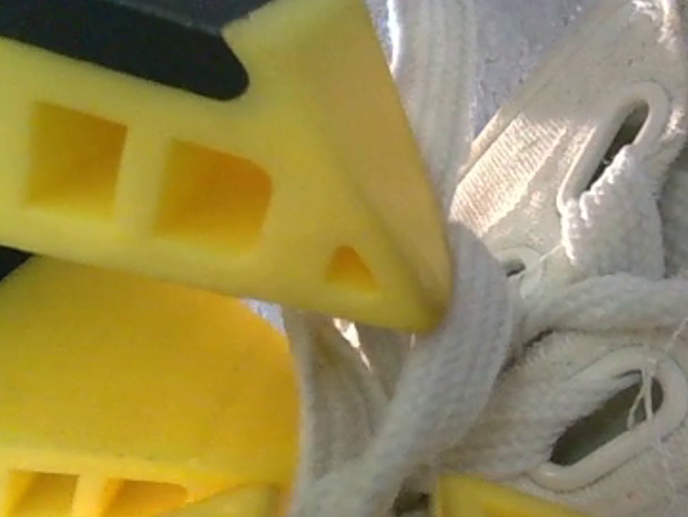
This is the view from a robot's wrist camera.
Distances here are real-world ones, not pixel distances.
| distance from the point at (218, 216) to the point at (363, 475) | 4.0cm. |
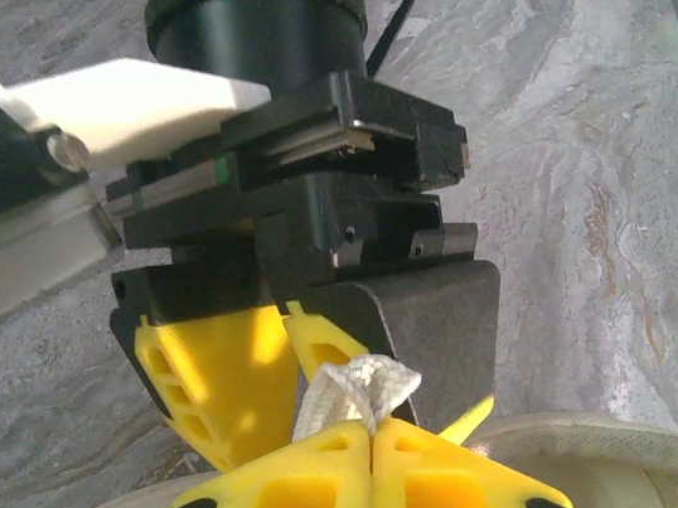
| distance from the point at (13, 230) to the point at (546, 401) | 22.1cm. |
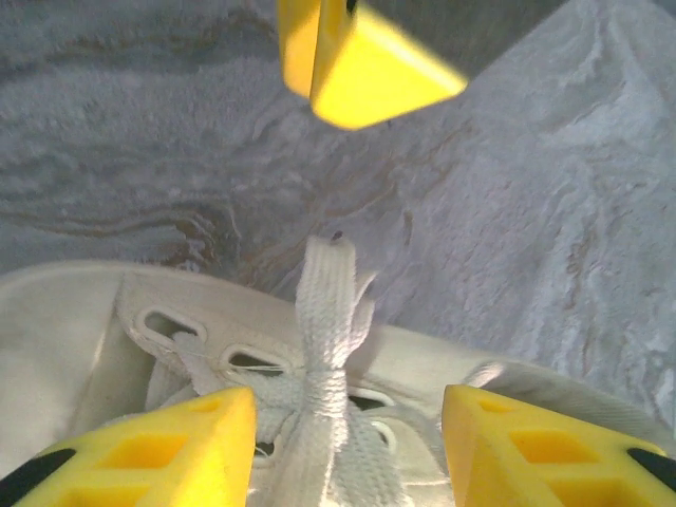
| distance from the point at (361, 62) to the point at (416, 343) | 9.2cm. |
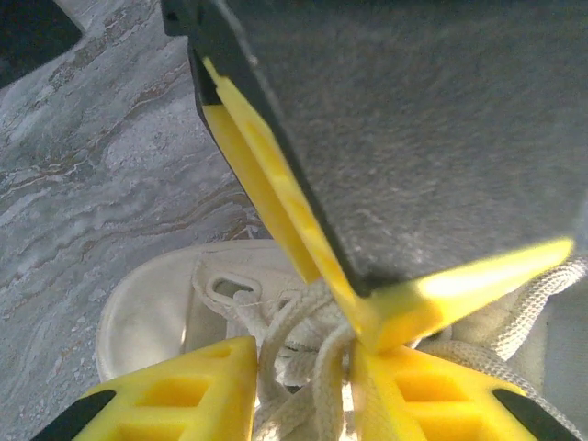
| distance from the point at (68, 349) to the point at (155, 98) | 17.8cm. |
